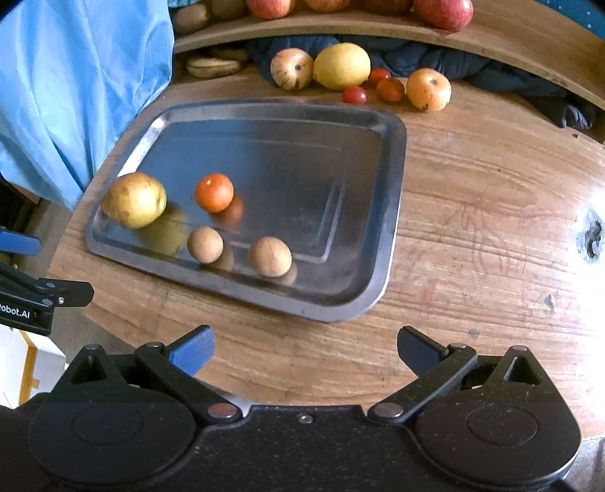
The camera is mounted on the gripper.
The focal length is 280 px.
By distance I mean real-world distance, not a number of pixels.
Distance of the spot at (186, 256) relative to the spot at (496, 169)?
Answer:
28.6 cm
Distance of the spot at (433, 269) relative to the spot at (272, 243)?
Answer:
11.4 cm
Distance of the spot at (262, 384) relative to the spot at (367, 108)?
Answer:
25.2 cm
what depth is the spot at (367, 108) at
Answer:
24.0 cm
